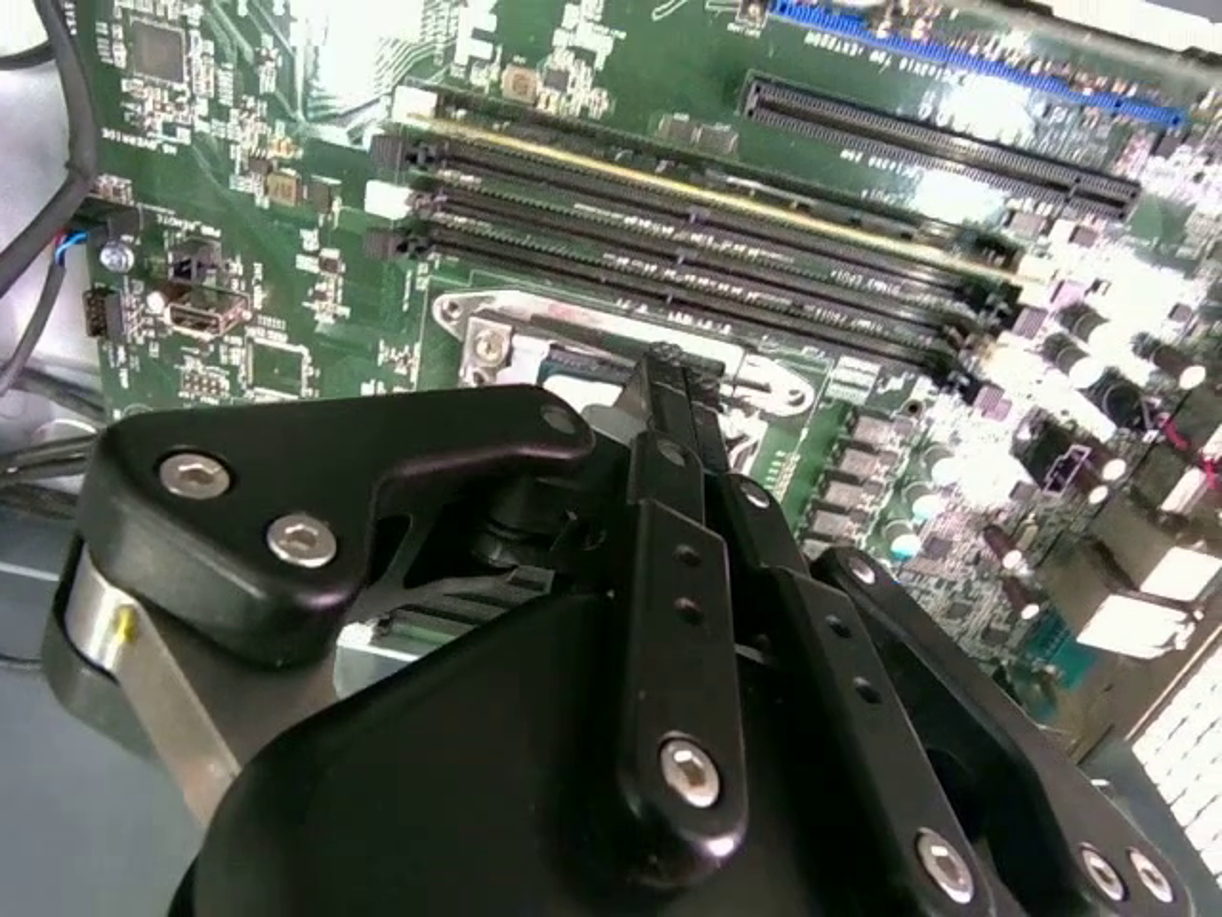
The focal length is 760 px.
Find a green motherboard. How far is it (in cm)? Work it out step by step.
Location: (927, 220)
Opposite edges: (103, 129), (1182, 397)
Apparent size = √((1182 − 103)² + (397 − 129)²) = 1112 px
Real size ≈ 28.0 cm
Distance from the camera = focal length × real size / apparent size = 760 × 28.0 / 1112 = 19.1 cm
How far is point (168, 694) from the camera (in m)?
0.07
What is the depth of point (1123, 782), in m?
0.21
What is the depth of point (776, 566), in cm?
10.5
